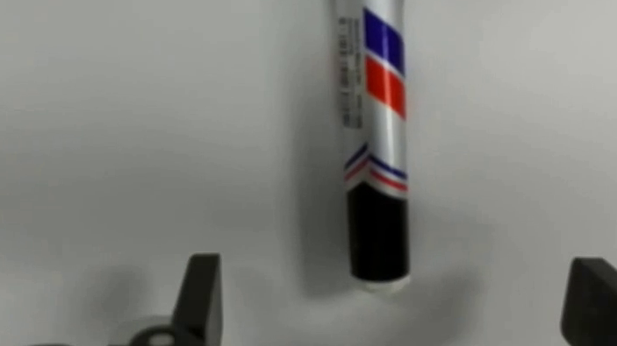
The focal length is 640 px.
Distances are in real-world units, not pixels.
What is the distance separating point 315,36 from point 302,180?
0.037 metres

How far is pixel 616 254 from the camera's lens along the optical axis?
0.591 ft

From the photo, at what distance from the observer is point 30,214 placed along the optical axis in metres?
0.168

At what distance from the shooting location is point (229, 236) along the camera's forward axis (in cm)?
17.3

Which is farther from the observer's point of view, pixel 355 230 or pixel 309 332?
pixel 309 332

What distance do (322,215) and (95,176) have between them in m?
0.061

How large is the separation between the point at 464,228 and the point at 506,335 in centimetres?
3.7

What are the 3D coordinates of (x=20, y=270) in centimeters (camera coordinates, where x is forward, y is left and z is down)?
(17.3, 7.9, 2.7)

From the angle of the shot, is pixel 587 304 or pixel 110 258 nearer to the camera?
pixel 587 304

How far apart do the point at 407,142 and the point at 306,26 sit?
39 mm

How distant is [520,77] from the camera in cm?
16.5

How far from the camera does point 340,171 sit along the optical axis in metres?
0.169

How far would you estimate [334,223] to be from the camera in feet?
0.569

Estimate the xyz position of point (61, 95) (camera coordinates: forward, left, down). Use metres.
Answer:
(0.160, 0.062, -0.019)

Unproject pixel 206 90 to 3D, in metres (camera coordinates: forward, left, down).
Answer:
(0.161, 0.026, -0.021)

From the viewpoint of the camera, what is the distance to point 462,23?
160 mm

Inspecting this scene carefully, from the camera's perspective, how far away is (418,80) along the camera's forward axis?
0.537 feet

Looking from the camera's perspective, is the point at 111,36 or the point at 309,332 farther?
the point at 309,332

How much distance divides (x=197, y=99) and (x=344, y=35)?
0.132 feet

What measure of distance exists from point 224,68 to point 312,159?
32 millimetres

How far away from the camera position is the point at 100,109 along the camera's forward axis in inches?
6.35
